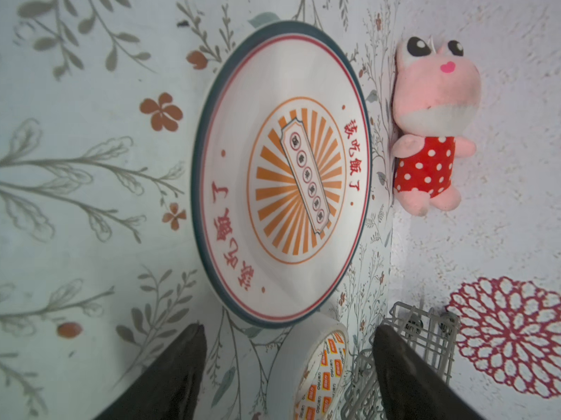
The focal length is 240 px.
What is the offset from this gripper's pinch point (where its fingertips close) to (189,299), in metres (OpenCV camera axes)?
(-0.053, -0.003, 0.037)

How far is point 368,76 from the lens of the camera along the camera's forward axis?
24.6 centimetres

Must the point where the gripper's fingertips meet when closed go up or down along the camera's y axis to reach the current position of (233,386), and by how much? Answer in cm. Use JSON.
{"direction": "down", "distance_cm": 6.4}

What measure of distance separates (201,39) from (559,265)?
45.5 centimetres

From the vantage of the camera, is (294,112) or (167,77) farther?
(294,112)

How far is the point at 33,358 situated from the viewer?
0.297 feet

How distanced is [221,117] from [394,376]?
0.119 meters

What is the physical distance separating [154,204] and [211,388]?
0.377 feet

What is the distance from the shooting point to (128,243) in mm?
107

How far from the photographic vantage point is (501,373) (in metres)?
0.357

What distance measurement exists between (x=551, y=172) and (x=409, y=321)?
0.952 feet

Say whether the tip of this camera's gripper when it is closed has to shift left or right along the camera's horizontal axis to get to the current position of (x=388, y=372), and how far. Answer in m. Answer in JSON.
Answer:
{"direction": "right", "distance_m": 0.035}

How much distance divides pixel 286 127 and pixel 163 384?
0.435ft

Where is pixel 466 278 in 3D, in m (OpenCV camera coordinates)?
(0.294, 0.102, 0.362)

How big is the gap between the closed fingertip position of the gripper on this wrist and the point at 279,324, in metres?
0.062

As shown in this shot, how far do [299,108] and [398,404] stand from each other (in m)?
0.151

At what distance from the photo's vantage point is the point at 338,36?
0.197 m

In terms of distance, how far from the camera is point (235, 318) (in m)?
0.158

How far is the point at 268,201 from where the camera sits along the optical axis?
0.149 metres

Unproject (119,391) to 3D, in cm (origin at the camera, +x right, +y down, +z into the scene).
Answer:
(-7.4, 7.8, 11.3)

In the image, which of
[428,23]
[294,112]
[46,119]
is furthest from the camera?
[428,23]

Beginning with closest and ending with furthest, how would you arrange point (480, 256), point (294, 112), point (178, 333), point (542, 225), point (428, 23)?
point (178, 333) → point (294, 112) → point (542, 225) → point (428, 23) → point (480, 256)

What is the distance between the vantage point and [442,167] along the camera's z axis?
0.293 m

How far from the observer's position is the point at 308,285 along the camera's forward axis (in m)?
0.184

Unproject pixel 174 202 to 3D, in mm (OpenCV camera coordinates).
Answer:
(-52, -4, 119)

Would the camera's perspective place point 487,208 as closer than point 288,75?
No

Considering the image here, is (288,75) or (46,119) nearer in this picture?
(46,119)
